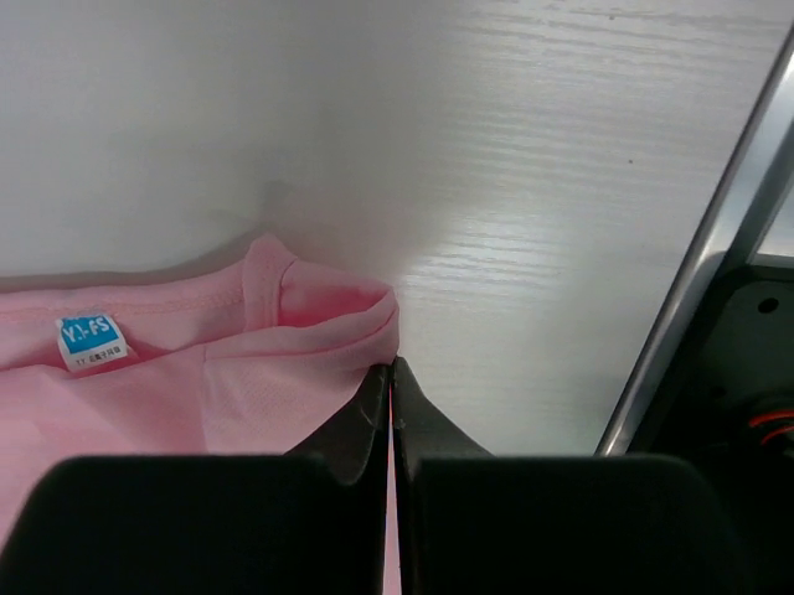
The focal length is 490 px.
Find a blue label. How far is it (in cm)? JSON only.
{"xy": [91, 340], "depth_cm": 17.5}
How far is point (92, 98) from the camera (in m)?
0.147
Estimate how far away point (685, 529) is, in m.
0.031
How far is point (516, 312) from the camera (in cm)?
18.2
